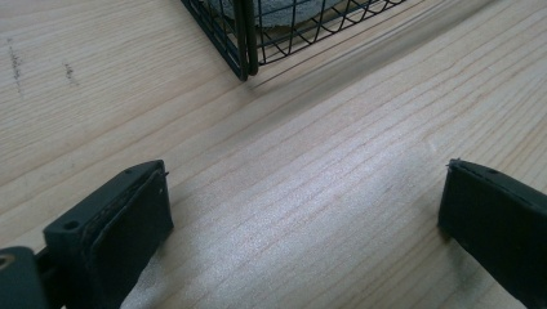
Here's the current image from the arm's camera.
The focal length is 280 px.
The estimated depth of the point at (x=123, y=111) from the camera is 5 inches.
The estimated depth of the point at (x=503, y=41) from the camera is 5 inches.
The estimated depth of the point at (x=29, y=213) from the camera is 4 inches.
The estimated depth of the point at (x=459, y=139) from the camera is 4 inches.
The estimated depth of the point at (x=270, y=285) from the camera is 4 inches.
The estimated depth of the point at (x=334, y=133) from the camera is 5 inches.
